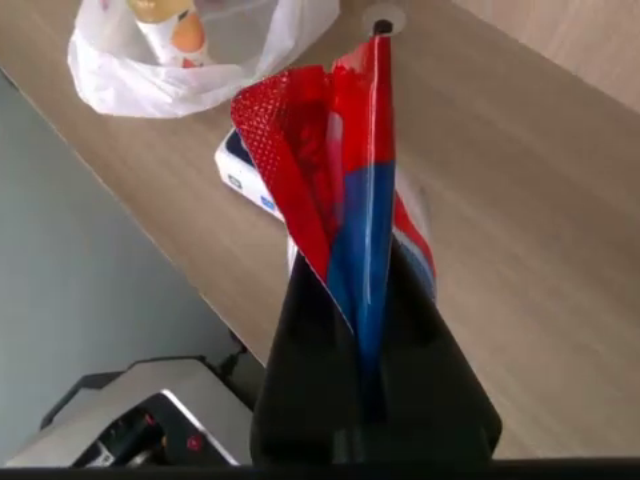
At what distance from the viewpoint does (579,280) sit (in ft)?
1.412

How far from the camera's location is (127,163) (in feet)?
1.637

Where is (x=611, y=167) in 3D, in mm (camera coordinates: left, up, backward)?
(-311, 78, -472)

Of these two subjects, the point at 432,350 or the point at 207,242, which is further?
the point at 207,242

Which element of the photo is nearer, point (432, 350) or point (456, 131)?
point (432, 350)

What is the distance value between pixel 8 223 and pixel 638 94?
5.017ft

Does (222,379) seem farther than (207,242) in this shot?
Yes

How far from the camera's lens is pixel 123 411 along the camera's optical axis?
2.924ft

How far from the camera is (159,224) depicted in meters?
0.469

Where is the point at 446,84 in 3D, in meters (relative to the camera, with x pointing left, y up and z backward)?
(-0.150, 0.186, -0.521)

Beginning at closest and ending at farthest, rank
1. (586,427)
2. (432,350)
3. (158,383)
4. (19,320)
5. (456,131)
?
(432,350) < (586,427) < (456,131) < (158,383) < (19,320)

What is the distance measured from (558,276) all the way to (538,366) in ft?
0.299

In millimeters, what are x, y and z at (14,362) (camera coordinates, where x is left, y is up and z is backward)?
(824, -329, -1132)

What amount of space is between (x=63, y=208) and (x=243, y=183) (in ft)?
3.647

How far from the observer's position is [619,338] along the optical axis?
0.410 m

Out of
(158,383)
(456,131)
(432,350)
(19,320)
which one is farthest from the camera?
(19,320)

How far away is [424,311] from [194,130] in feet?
1.580

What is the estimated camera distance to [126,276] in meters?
1.203

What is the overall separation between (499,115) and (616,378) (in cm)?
29.3

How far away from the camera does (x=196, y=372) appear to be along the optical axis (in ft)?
2.984

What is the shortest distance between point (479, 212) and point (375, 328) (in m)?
0.412

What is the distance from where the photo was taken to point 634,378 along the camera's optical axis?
39.7 cm

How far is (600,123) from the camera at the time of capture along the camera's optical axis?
490 millimetres
